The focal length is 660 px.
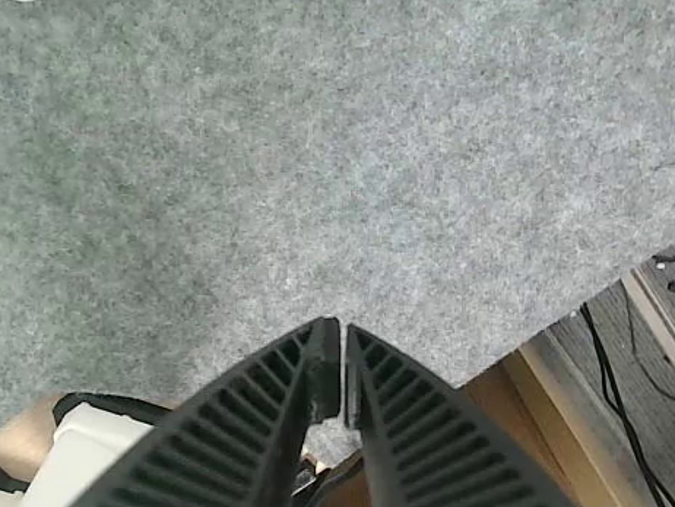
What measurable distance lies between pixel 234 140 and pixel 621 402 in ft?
3.613

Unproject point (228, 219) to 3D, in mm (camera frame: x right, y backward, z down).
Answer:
(-39, -242, -12)

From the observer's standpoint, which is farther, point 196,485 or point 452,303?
point 452,303

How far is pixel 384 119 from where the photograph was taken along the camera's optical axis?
233 mm

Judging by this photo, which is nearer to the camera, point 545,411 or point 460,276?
point 460,276

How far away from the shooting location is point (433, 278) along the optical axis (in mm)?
253

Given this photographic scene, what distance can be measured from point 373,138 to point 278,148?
0.034 metres

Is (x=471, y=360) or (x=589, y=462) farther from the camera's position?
(x=589, y=462)

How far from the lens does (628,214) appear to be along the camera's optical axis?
0.813 feet

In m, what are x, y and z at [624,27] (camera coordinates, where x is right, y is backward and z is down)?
(0.101, -0.224, -0.080)

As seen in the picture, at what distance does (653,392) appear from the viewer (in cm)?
113.5

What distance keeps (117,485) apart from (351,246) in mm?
164

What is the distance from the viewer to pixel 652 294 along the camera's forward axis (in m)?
1.063

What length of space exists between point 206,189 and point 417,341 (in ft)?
0.329

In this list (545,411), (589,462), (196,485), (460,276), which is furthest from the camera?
(545,411)

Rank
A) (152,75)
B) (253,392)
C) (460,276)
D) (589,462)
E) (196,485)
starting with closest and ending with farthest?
1. (196,485)
2. (253,392)
3. (152,75)
4. (460,276)
5. (589,462)

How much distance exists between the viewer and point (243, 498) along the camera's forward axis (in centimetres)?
9.3

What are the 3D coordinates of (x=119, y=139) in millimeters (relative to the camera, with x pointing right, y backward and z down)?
(-75, -232, -39)

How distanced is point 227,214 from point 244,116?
0.118 feet

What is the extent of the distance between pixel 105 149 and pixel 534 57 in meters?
0.153

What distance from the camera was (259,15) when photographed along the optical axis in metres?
0.220

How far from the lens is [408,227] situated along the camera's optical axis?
24.6 cm

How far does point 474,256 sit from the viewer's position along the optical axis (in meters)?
0.251
